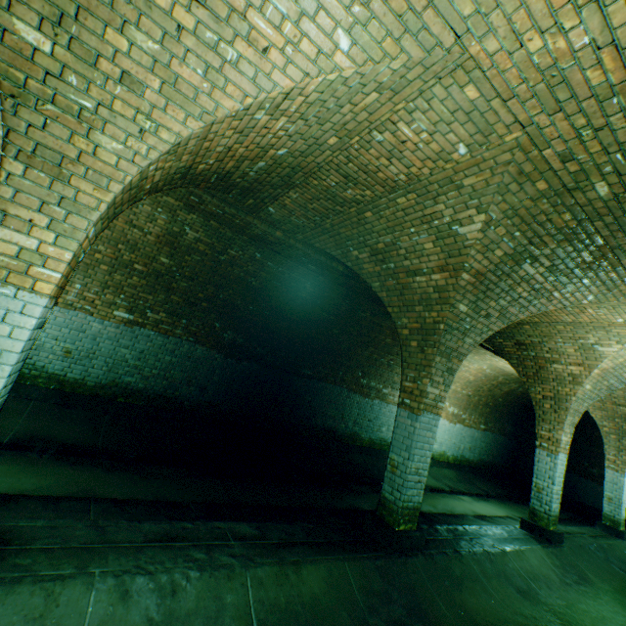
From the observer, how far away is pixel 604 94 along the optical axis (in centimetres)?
215

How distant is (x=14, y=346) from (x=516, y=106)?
4.15 meters

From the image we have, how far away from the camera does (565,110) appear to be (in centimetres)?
232

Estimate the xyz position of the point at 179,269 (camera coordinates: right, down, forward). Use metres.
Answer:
(-3.07, -1.00, 7.19)

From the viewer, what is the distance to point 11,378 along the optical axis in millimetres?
2385

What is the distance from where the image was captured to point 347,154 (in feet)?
11.7

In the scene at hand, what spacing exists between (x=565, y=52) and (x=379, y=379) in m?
9.77

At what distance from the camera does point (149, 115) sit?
2.41m

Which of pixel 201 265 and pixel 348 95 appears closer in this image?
pixel 348 95

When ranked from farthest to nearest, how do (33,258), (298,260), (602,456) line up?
(602,456) → (298,260) → (33,258)

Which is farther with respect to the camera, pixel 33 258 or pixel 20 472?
pixel 20 472

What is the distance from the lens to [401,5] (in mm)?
2064

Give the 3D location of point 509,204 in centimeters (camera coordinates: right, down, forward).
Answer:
(212, -117, 339)

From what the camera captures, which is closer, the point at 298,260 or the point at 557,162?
the point at 557,162

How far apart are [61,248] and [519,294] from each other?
5449mm

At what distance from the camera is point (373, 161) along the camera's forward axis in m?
3.56

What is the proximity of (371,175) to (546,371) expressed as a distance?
6.74m

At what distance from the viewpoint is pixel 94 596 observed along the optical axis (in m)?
2.26

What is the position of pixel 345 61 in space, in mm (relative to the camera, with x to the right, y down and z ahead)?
(246, -1894, 2354)

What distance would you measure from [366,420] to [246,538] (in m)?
7.71

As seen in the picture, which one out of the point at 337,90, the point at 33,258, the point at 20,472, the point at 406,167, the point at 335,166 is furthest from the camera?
the point at 20,472

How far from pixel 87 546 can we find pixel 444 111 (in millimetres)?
4822

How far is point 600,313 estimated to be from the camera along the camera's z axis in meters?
5.52
